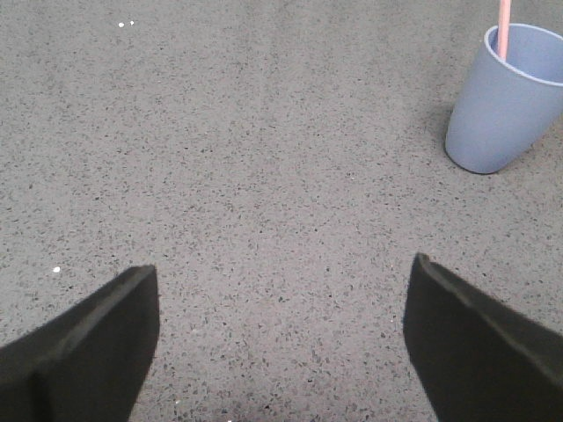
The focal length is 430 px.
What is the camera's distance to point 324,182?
353 millimetres

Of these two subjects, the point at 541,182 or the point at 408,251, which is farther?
the point at 541,182

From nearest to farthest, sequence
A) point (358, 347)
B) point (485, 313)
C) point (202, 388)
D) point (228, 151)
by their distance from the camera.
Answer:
point (485, 313)
point (202, 388)
point (358, 347)
point (228, 151)

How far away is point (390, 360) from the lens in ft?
0.871

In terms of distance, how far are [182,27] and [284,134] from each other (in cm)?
19.1

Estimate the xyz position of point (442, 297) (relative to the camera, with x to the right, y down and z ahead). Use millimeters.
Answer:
(35, 23, 94)

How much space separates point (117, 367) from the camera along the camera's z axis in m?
0.088

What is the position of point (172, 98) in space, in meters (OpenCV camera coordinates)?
(-0.100, -0.085, 0.396)

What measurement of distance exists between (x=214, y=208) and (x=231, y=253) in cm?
4.1

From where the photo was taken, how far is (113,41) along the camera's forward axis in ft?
1.446

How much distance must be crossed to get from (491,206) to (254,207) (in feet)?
0.637

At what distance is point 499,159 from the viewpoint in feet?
1.183

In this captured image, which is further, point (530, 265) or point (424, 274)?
point (530, 265)

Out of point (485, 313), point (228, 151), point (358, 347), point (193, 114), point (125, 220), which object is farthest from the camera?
point (193, 114)

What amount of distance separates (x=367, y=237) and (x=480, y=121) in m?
0.129

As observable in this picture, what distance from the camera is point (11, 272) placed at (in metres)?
0.275

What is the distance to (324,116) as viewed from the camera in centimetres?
40.5

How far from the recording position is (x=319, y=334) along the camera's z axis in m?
0.271

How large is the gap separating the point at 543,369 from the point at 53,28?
1.656 feet

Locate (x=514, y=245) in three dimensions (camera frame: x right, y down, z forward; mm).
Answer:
(178, 42, 333)

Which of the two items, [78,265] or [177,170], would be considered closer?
[78,265]

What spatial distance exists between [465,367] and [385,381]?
19.1cm

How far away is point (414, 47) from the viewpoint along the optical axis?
0.500 meters
